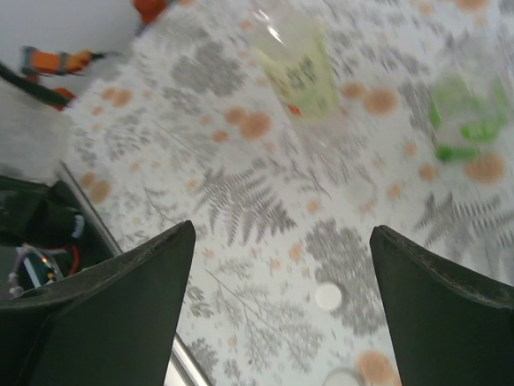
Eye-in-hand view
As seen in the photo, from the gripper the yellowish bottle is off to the right.
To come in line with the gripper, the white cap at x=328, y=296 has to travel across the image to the left.
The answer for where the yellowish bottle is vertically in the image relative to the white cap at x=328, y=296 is up.
